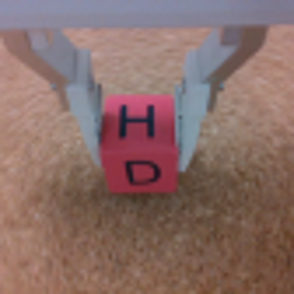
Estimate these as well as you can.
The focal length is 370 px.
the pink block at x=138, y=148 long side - 4.9 centimeters.
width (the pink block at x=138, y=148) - 3.2 centimeters.
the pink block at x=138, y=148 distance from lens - 16.7 centimeters.
